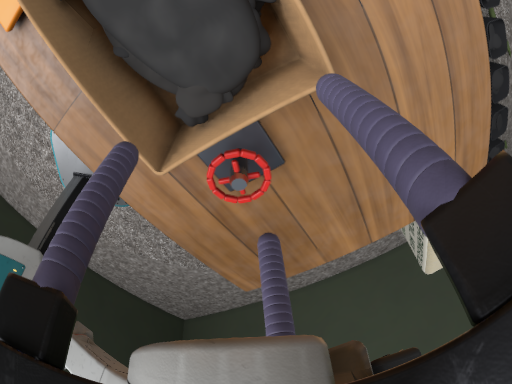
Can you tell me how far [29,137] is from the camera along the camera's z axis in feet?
3.498

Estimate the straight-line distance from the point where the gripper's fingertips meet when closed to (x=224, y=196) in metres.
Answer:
0.231

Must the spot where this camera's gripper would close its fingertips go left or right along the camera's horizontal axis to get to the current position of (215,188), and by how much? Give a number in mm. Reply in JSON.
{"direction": "left", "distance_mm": 51}

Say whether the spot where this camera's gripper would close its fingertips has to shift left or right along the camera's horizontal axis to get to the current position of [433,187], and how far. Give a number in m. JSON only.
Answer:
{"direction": "right", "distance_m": 0.045}

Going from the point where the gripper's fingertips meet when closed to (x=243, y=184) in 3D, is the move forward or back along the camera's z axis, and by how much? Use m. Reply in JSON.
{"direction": "forward", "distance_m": 0.199}

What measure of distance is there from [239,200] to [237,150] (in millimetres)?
87

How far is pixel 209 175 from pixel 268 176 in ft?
0.278

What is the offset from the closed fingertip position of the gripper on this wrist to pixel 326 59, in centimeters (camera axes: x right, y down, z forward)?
(7.3, -10.4, 4.9)

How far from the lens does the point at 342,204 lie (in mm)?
503

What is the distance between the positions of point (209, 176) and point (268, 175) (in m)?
0.085

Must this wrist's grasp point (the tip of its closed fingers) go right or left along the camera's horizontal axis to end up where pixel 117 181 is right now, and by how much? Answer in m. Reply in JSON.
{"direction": "left", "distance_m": 0.054}

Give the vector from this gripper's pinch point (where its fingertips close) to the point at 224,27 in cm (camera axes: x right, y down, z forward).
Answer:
(-2.0, -13.7, 4.7)

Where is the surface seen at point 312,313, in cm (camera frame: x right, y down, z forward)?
(54.5, 117.3, 208.0)

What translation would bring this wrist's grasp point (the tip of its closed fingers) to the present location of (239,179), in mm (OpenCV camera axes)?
(-13, -2, 193)

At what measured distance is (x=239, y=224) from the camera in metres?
0.522

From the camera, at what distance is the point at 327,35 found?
0.939ft

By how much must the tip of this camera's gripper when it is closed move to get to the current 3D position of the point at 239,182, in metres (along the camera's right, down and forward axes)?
(-0.014, 0.002, 0.196)

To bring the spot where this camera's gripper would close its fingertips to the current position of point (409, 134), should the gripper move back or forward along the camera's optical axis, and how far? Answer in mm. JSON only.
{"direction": "back", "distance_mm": 89}

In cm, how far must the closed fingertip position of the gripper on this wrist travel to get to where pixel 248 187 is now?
31.8

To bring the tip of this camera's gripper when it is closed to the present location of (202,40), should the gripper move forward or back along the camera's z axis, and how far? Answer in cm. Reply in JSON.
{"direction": "forward", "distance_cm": 5.3}
